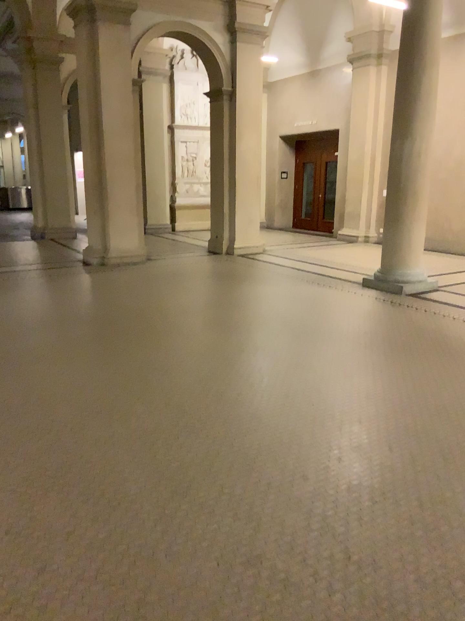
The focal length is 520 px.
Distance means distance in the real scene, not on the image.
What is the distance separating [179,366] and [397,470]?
1980 millimetres

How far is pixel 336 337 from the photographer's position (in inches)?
193

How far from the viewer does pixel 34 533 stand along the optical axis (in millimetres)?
2217

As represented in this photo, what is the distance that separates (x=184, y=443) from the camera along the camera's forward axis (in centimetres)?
298

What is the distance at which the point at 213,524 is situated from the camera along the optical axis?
2.29 metres

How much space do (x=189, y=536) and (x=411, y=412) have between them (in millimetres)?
1815

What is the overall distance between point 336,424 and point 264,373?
92cm

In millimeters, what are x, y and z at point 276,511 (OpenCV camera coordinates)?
(206, 959, 2379)

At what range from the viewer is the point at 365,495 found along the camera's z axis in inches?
98.7

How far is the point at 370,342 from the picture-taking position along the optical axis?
477 cm

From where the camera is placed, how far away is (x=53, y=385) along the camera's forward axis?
3775 mm

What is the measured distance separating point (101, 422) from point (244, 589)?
5.21 ft

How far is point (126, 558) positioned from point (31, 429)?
1.34 meters

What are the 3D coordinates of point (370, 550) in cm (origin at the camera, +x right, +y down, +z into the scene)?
(58, 102, 213)

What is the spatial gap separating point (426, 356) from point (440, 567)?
102 inches

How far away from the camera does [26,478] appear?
2625mm

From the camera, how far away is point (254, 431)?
3.12 m

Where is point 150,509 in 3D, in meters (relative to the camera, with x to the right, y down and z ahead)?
(-0.38, 0.95, 2.39)
